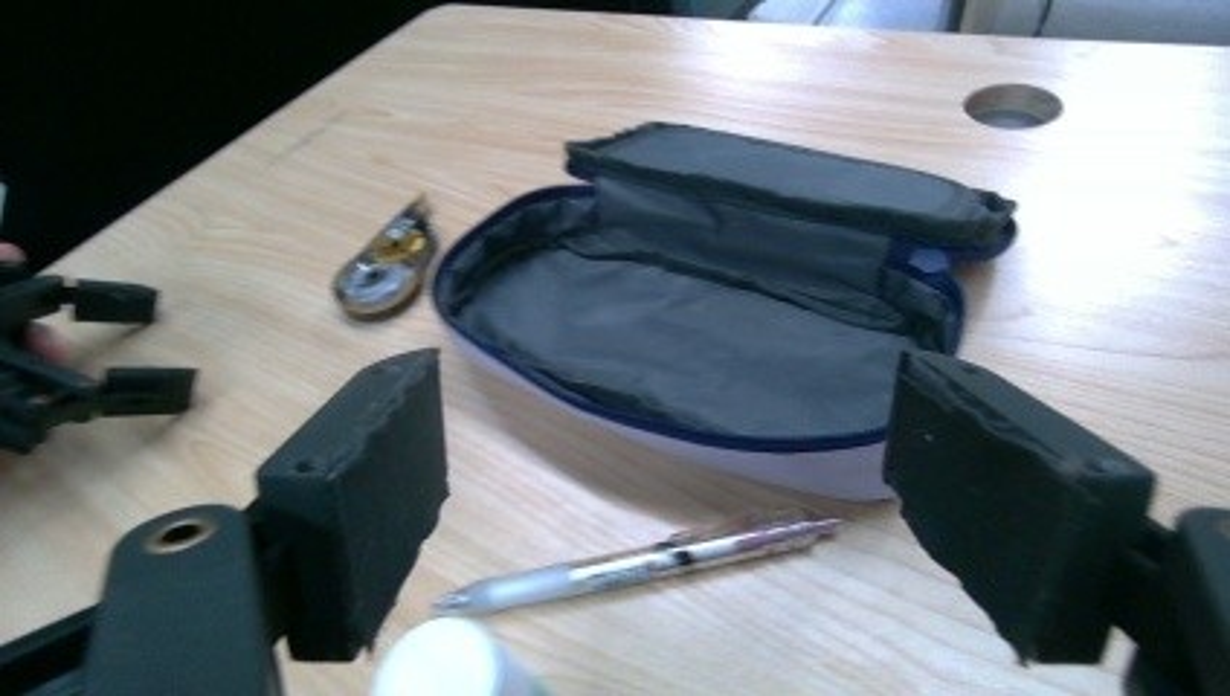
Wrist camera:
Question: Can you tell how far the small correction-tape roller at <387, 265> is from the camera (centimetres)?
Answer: 36.2 cm

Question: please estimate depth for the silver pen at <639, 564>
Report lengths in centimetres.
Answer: 22.6 cm

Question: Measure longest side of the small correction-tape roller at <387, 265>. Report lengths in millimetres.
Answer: 72 mm

